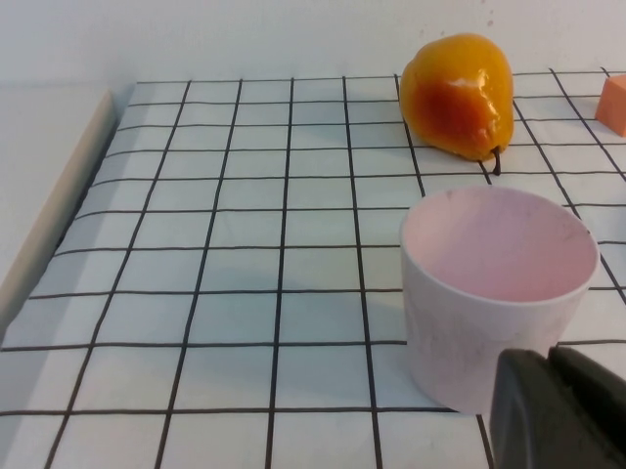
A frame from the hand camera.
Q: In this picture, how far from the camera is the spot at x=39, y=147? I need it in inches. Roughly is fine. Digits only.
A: 20
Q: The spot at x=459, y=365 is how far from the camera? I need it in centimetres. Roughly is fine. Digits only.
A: 27
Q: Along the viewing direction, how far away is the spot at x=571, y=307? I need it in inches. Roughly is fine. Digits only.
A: 10
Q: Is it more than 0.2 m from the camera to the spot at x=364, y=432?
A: yes
